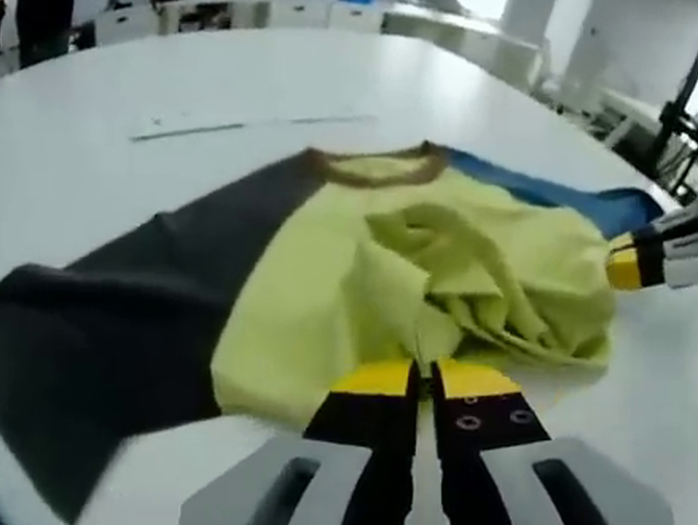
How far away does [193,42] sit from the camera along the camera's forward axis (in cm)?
57.7

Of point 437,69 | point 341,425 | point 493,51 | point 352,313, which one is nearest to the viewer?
point 341,425

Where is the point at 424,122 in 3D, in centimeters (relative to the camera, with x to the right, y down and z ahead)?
(9.0, -17.3, 38.4)

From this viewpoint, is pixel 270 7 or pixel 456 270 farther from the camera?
pixel 270 7

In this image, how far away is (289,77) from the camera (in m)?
0.439

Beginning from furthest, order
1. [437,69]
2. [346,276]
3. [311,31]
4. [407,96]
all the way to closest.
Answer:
1. [311,31]
2. [437,69]
3. [407,96]
4. [346,276]

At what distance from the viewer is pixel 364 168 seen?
0.278m

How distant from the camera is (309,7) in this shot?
66.07 inches

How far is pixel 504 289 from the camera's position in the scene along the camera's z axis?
6.44 inches

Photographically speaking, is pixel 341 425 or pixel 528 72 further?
pixel 528 72

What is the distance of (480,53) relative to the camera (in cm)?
237.7

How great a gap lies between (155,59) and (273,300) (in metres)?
0.589

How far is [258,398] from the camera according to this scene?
14.0 cm

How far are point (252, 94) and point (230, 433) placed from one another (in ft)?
1.243

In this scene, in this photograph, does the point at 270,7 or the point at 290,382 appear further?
the point at 270,7

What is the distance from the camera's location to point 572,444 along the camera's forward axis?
0.057 metres

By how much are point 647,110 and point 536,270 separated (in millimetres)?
2278

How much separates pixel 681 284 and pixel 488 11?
5.476m

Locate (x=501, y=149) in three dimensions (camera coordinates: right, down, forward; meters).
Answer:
(0.182, -0.136, 0.363)

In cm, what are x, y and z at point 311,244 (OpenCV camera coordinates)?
(-2.3, -1.0, 20.9)

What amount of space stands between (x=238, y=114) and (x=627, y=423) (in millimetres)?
433

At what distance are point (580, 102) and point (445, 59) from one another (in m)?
3.146

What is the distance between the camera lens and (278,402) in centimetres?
14.0
